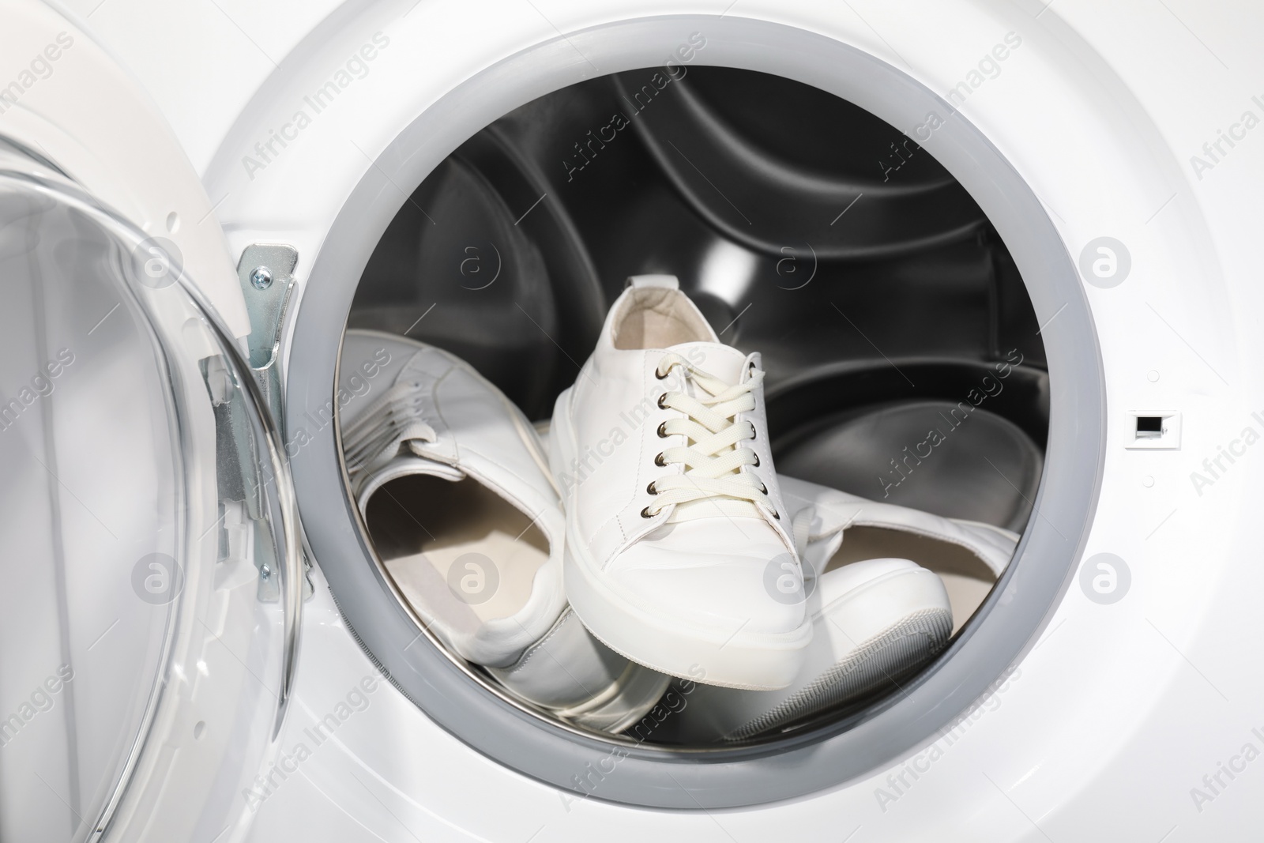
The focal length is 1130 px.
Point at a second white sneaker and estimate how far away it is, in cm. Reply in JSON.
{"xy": [678, 499], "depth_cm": 49.1}
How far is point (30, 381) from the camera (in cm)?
38.2
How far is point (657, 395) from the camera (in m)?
0.519
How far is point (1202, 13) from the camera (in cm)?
41.5
